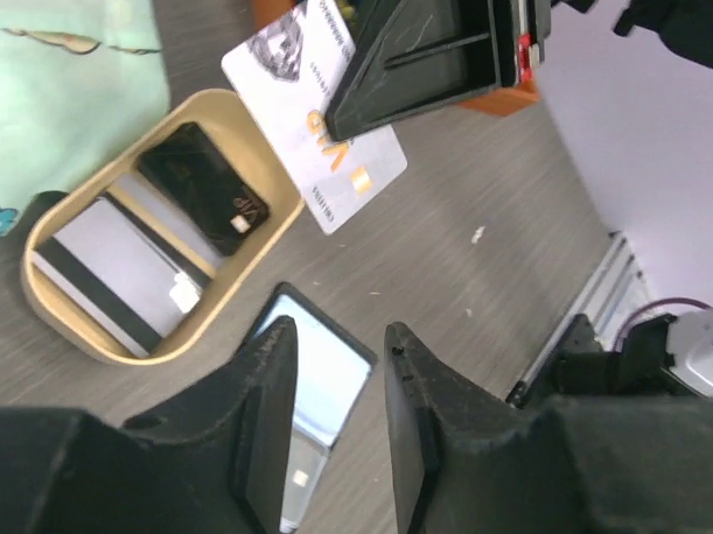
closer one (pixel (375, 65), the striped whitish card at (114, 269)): Pixel (375, 65)
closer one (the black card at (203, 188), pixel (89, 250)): Pixel (89, 250)
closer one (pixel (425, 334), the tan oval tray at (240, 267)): The tan oval tray at (240, 267)
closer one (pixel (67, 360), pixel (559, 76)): Pixel (67, 360)
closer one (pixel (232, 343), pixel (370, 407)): Pixel (232, 343)
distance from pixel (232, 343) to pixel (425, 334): 191 millimetres
